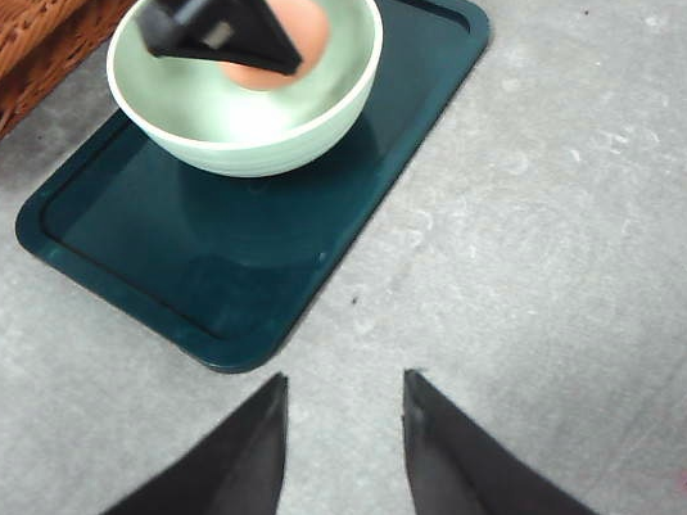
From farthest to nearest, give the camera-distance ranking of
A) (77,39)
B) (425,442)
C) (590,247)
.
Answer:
(77,39) → (590,247) → (425,442)

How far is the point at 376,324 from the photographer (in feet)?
0.904

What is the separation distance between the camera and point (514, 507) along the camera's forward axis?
0.244 feet

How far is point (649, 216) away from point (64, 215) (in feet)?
0.990

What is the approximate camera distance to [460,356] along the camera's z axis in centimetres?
26.6

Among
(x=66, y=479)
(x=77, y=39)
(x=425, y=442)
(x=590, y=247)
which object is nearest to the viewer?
(x=425, y=442)

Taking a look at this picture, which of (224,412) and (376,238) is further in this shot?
(376,238)

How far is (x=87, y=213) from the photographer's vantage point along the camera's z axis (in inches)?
12.19

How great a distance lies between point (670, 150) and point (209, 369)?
0.861 feet

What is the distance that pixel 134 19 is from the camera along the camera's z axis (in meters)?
0.290

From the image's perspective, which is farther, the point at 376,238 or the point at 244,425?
the point at 376,238

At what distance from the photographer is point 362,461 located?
0.813 feet

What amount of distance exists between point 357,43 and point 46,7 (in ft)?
0.521

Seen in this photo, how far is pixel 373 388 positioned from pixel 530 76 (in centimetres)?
20.6

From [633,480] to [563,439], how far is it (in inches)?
1.18

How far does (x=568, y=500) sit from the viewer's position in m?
0.077

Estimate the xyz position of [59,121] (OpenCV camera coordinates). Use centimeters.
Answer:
(-16.9, -8.1, 34.7)

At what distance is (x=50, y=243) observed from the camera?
0.982 feet

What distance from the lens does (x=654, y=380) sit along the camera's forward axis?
0.256 metres

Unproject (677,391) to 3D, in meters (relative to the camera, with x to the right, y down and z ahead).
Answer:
(0.144, 0.058, 0.253)

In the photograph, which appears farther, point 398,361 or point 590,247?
point 590,247

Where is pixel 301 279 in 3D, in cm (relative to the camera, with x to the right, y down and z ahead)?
(-2.1, 1.1, 28.2)

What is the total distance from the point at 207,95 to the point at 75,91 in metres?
0.094
